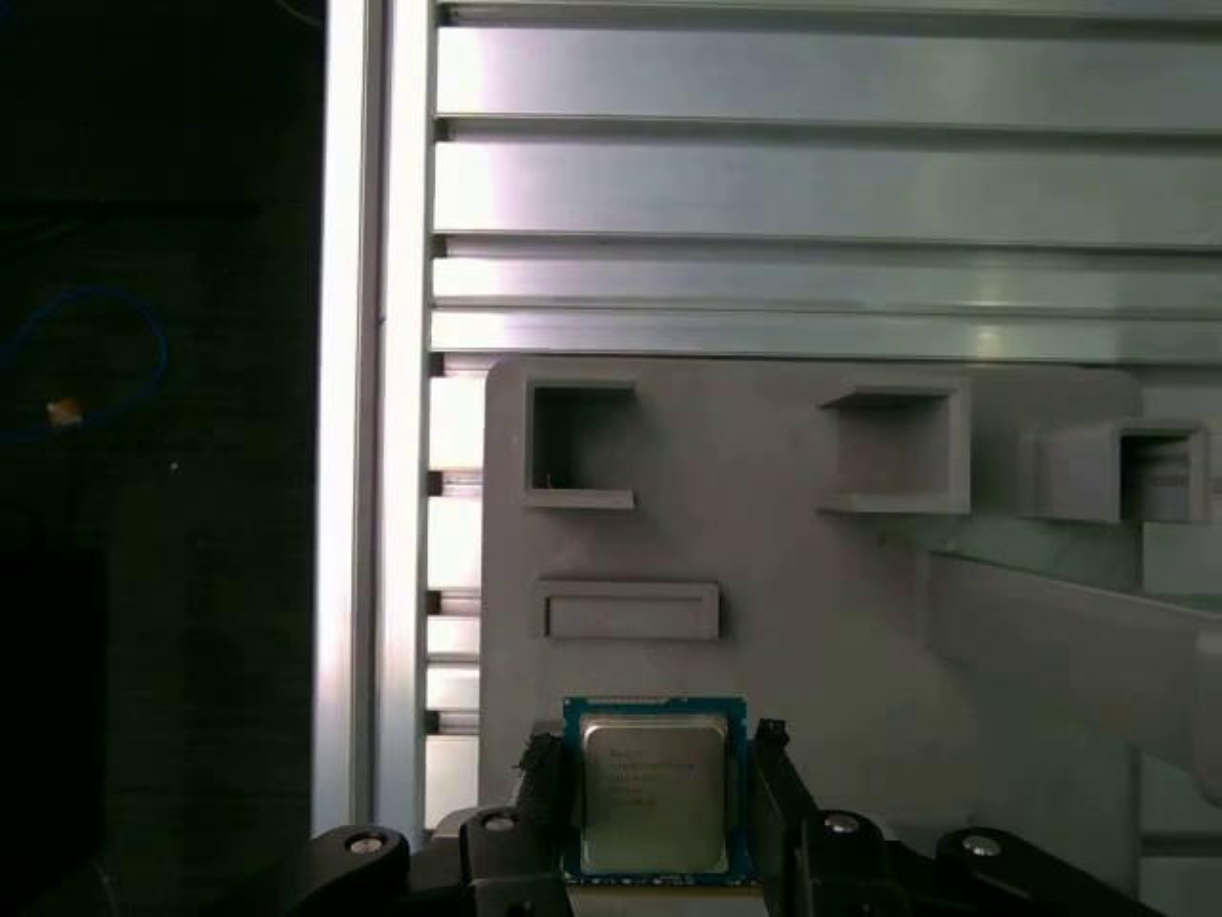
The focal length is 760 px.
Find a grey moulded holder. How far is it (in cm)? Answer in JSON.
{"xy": [902, 425], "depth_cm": 23.8}
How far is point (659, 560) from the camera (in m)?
0.247
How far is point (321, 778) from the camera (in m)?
0.252
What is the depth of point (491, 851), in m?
0.095
